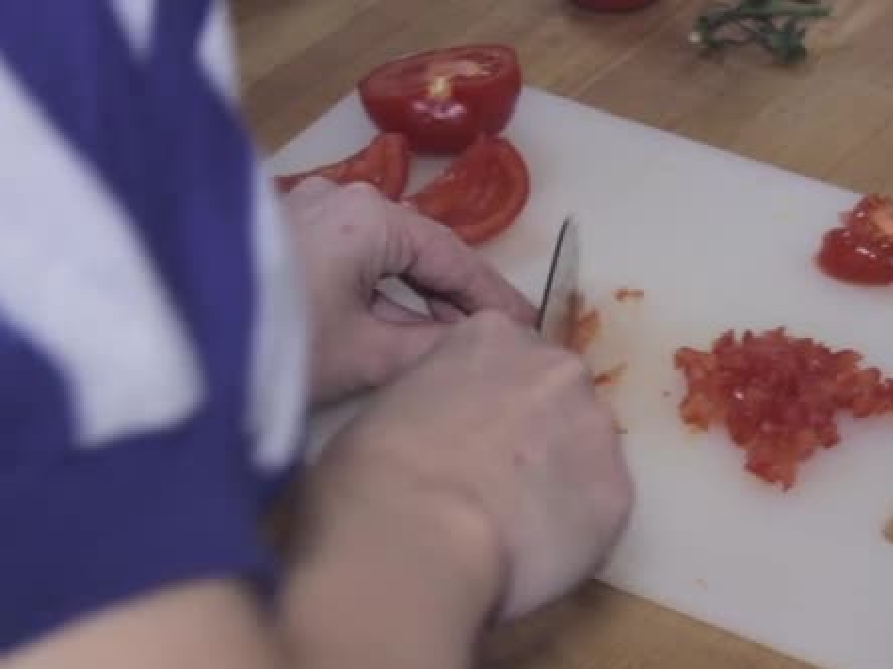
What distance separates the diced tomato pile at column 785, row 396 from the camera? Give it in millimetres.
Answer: About 1145 mm.
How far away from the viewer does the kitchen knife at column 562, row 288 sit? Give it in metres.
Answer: The kitchen knife at column 562, row 288 sits about 1.186 m away.
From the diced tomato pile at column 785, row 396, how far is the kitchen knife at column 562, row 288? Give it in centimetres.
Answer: roughly 11.4 cm
